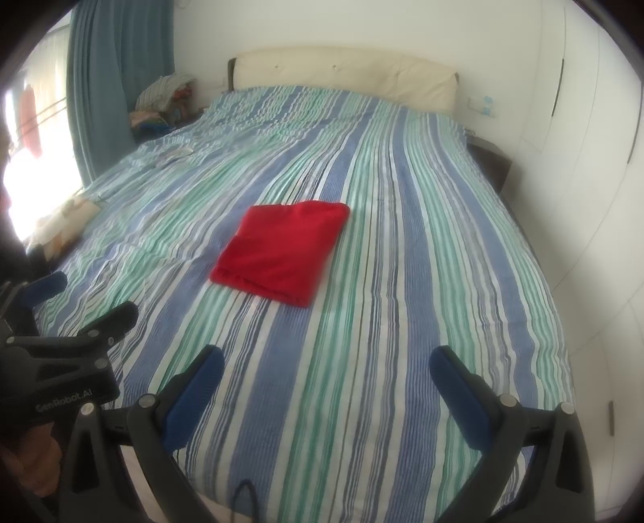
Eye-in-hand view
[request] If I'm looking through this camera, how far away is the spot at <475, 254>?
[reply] The depth is 0.465 m.
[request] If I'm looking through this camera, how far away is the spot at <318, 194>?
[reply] The depth is 0.593 m.
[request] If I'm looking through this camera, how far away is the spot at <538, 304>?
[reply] The depth is 0.370 m.
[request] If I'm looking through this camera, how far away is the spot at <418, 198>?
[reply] The depth is 0.604 m.
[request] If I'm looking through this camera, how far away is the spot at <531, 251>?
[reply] The depth is 0.492 m.
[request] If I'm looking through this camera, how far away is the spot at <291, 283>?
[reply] The depth is 0.400 m.
